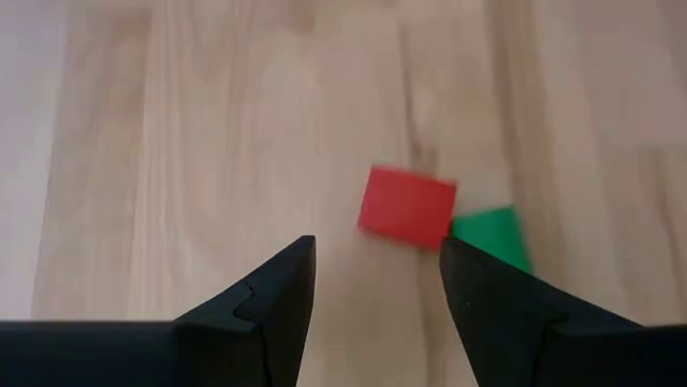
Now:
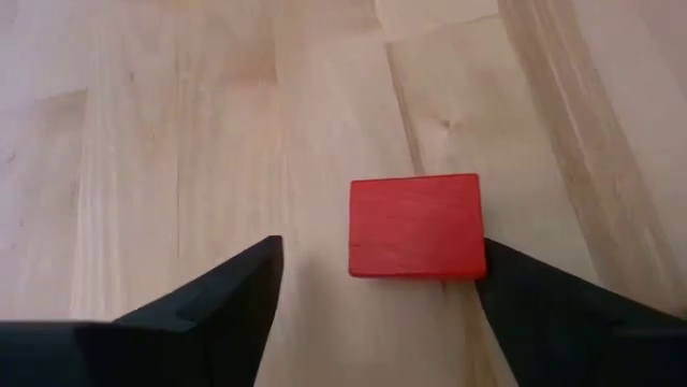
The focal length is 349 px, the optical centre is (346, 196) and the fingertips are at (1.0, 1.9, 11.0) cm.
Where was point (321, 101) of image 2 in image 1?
[345, 60]
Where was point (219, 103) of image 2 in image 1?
[266, 45]
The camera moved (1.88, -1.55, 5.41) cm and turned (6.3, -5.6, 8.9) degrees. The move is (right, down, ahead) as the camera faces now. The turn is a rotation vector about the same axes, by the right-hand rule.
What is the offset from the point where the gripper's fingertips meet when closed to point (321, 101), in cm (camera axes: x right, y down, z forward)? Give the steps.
Same point in image 1: (345, 60)
Lens distortion: small
Corrected for the turn = (345, 60) rotated by (-6.3, 5.6, -8.9) degrees = (361, 101)
Disparity in x = 361 - 321 = 40 px
Pixels from centre = 361 - 346 = 15 px
Depth = (focal length * move right - pixels from centre * move ahead) / disparity = (349 * 1.88 - 15 * 5.41) / 40 = (656.12 - 81.15) / 40 = 574.97 / 40 = 14.4 cm
Right of the camera = (x - centre x) * depth / focal length = (321 - 346) * 14.4 / 349 = -1.0 cm
Down from the camera = (y - centre y) * depth / focal length = (101 - 196) * 14.4 / 349 = -3.9 cm
From the fingertips = (right, down, depth) - fingertips = (-1.0, -3.9, 14.4) - (1.0, 1.9, 11.0) = (-2.0, -5.8, 3.4) cm
Would the fingertips close on that exact spot? no
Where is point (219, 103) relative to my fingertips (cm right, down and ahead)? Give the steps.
Same point in image 1: (266, 45)
Lens distortion: small
Corrected for the turn = (266, 45) rotated by (-6.3, 5.6, -8.9) degrees = (285, 102)
Disparity in x = 285 - 219 = 66 px
Pixels from centre = 285 - 346 = -61 px
Depth = (focal length * move right - pixels from centre * move ahead) / disparity = (349 * 1.88 - (-61) * 5.41) / 66 = (656.12 - (-330.01)) / 66 = 986.13 / 66 = 14.9 cm
Right of the camera = (x - centre x) * depth / focal length = (219 - 346) * 14.9 / 349 = -5.4 cm
Down from the camera = (y - centre y) * depth / focal length = (103 - 196) * 14.9 / 349 = -4.0 cm
From the fingertips = (right, down, depth) - fingertips = (-5.4, -4.0, 14.9) - (1.0, 1.9, 11.0) = (-6.4, -5.9, 3.9) cm
Would the fingertips close on that exact spot? no
